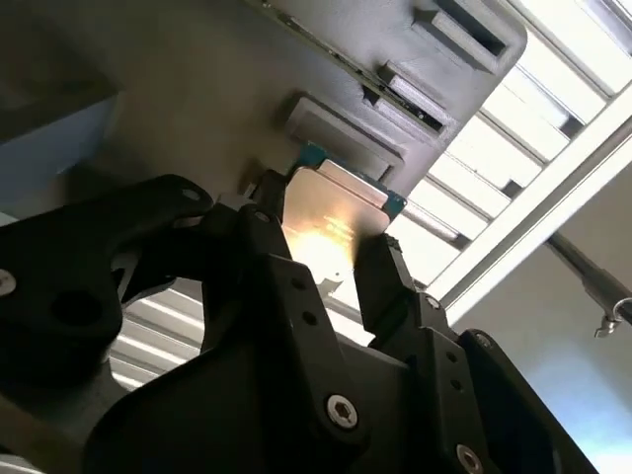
lens-to-spot at pixel (552, 434) distance (cm) = 8.4
lens-to-spot at pixel (16, 41) distance (cm) = 16.5
the spot at pixel (435, 449) camera distance (cm) = 6.6
Euclidean distance the spot at pixel (552, 434) to the spot at pixel (451, 303) (cm) = 17.2
the spot at pixel (62, 158) vs the spot at pixel (577, 414) nearer = spot at pixel (62, 158)
